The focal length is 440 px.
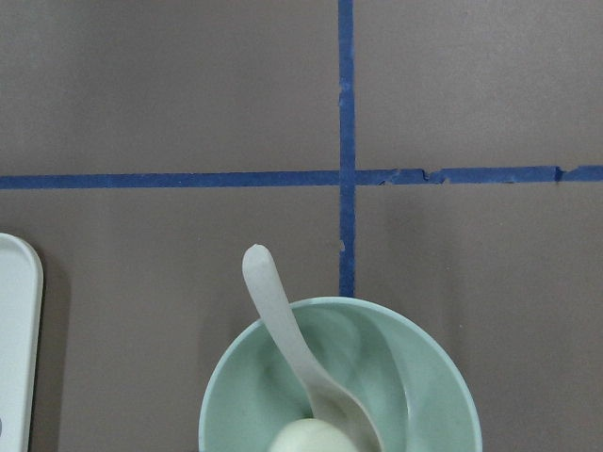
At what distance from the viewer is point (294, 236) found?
0.282m

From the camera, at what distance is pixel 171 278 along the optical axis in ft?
0.955

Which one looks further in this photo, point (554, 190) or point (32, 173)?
point (32, 173)

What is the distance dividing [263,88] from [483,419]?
0.249 meters

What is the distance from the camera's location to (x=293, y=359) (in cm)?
22.8

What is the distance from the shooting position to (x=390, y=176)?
27.7 centimetres

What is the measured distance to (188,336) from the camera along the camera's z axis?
0.285 m

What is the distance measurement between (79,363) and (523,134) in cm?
32.4

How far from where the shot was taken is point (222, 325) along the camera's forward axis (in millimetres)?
282

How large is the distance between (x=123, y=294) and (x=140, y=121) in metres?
0.121

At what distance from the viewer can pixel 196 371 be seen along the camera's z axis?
282mm

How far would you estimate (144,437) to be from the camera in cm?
28.2

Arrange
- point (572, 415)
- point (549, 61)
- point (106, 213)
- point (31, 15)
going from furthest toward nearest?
point (31, 15) → point (106, 213) → point (549, 61) → point (572, 415)

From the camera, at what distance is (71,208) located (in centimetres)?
30.8

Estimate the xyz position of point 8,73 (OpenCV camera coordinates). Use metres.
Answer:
(-0.224, -0.115, 0.330)

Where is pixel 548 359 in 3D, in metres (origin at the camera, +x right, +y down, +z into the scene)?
(0.143, 0.078, 0.253)

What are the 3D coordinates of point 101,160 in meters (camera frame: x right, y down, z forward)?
(-0.143, -0.045, 0.309)

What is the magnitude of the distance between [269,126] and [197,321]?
13.8 centimetres

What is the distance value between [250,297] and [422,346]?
115mm

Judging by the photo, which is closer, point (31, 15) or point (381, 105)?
point (381, 105)

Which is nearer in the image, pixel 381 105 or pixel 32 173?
pixel 381 105

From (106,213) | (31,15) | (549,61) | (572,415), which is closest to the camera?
(572,415)

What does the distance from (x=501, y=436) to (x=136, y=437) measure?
0.741 feet
